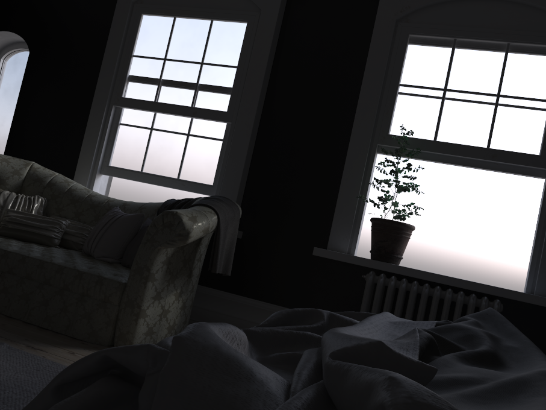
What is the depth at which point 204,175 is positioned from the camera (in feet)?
17.1

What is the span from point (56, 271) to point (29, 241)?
35.9 inches

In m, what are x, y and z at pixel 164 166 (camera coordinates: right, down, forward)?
(-1.09, -0.38, 5.36)

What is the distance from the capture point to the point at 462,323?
5.19 ft

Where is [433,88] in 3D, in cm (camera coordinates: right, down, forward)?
(137, -99, 456)

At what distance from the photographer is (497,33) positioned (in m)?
4.43

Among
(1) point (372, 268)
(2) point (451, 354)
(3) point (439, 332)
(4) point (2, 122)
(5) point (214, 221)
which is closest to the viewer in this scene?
(2) point (451, 354)

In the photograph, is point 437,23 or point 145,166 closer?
point 437,23

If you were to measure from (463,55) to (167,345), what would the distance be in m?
4.26

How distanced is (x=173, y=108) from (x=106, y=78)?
0.87m

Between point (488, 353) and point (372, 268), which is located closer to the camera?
point (488, 353)

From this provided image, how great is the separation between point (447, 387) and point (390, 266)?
339 centimetres

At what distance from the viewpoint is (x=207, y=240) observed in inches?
160

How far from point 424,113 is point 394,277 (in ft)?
4.73

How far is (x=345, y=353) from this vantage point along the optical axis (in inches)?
27.4

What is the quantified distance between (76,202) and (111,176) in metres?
1.14

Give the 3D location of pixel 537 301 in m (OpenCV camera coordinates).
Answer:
(1.95, 0.71, 3.90)

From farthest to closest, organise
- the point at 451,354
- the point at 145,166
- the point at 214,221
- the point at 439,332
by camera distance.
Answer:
the point at 145,166, the point at 214,221, the point at 439,332, the point at 451,354

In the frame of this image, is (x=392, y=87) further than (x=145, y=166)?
No

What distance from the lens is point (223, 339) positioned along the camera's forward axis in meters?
0.86

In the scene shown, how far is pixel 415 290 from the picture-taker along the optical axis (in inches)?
162

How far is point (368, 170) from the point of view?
15.2 feet

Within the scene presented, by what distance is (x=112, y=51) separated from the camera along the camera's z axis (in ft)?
18.4
